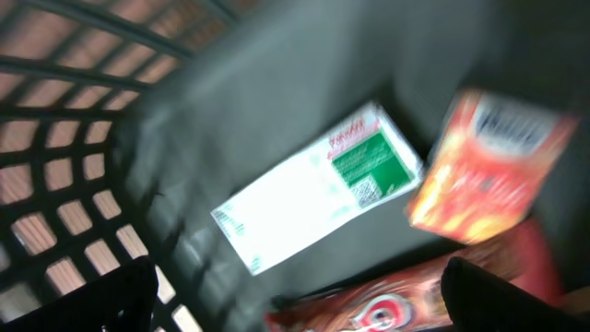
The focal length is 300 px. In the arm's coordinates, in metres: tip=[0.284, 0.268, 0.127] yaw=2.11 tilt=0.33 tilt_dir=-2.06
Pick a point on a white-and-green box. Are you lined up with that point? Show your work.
White-and-green box: pixel (318, 185)
Spot straight below the gripper: (319, 200)
Error right in the image ≈ -0.001 m
Error up in the image ≈ 0.009 m
Image right, in the arm's axes = (cos(yaw), sin(yaw)) = (cos(2.11), sin(2.11)) = (-0.513, 0.858)
Image up, in the arm's axes = (-sin(yaw), cos(yaw)) = (-0.858, -0.513)
Move = error right * image right + error up * image up = -0.001 * (-0.513, 0.858) + 0.009 * (-0.858, -0.513) = (-0.007, -0.005) m
Target = tip + move = (0.284, 0.268) + (-0.007, -0.005) = (0.277, 0.263) m
Length of the move = sqrt((-0.007)^2 + (-0.005)^2) = 0.009 m
Lined up (within 0.02 m)? 0.009 < 0.02, so yes
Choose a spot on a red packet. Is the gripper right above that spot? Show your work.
Red packet: pixel (396, 300)
Spot straight below the gripper: (319, 200)
Error right in the image ≈ 0.048 m
Error up in the image ≈ -0.057 m
Image right, in the arm's axes = (cos(yaw), sin(yaw)) = (cos(2.11), sin(2.11)) = (-0.513, 0.858)
Image up, in the arm's axes = (-sin(yaw), cos(yaw)) = (-0.858, -0.513)
Move = error right * image right + error up * image up = 0.048 * (-0.513, 0.858) + (-0.057) * (-0.858, -0.513) = (0.024, 0.070) m
Target = tip + move = (0.284, 0.268) + (0.024, 0.070) = (0.308, 0.338) m
Length of the move = sqrt(0.024^2 + 0.070^2) = 0.074 m
Lined up (within 0.02 m)? 0.074 >= 0.02, so no
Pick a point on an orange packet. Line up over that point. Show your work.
Orange packet: pixel (489, 160)
Spot straight below the gripper: (319, 200)
Error right in the image ≈ 0.086 m
Error up in the image ≈ 0.028 m
Image right, in the arm's axes = (cos(yaw), sin(yaw)) = (cos(2.11), sin(2.11)) = (-0.513, 0.858)
Image up, in the arm's axes = (-sin(yaw), cos(yaw)) = (-0.858, -0.513)
Move = error right * image right + error up * image up = 0.086 * (-0.513, 0.858) + 0.028 * (-0.858, -0.513) = (-0.068, 0.059) m
Target = tip + move = (0.284, 0.268) + (-0.068, 0.059) = (0.216, 0.327) m
Length of the move = sqrt((-0.068)^2 + 0.059^2) = 0.090 m
Lined up to begin with (within 0.02 m)? 0.090 >= 0.02, so no
